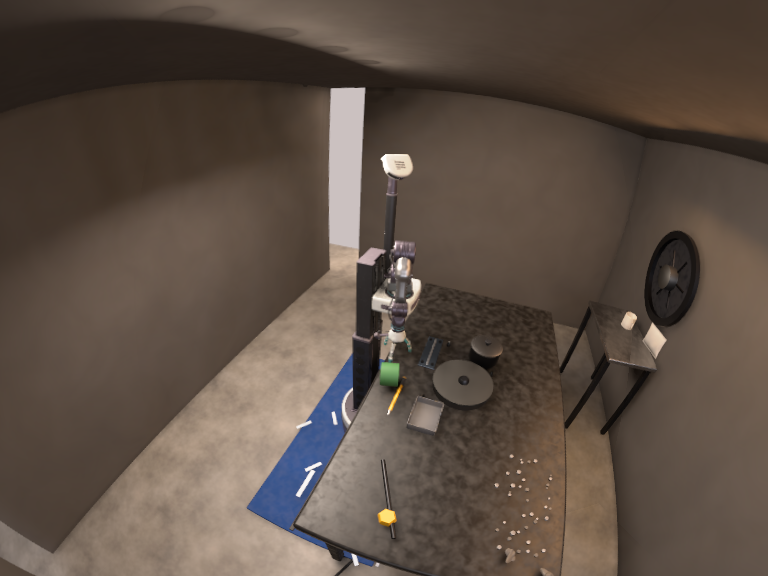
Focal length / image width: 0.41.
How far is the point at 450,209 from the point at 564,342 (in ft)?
6.467

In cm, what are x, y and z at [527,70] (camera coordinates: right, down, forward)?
(67.0, -101.6, 113.7)

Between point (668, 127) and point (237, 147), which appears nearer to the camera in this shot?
point (668, 127)

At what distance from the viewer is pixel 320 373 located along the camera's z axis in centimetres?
265.0

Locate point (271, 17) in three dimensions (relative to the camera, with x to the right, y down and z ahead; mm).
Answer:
(-329, -792, 652)

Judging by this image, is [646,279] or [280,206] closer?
[646,279]

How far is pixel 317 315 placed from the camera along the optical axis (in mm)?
3372

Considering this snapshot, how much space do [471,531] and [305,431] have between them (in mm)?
1519

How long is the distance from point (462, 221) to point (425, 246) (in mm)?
534

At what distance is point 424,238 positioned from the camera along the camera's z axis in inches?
140.81

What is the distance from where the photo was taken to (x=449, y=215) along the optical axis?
334.5cm

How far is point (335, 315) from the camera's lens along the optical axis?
3.394 metres

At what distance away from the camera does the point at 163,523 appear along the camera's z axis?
4.201ft

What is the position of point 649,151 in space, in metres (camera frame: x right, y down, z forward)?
(2.557, -1.315, 2.106)

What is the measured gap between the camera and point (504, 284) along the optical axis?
11.440 feet

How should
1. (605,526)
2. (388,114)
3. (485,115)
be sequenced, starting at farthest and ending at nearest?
(388,114), (485,115), (605,526)

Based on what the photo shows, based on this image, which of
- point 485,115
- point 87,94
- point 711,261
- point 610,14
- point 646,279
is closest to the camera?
point 610,14

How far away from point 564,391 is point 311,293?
296.3cm

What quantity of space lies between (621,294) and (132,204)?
13.259ft

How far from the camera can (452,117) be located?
2828mm

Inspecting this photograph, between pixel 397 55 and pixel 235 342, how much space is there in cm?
259.6

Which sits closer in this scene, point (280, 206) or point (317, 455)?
point (317, 455)

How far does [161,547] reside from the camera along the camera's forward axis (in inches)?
44.70
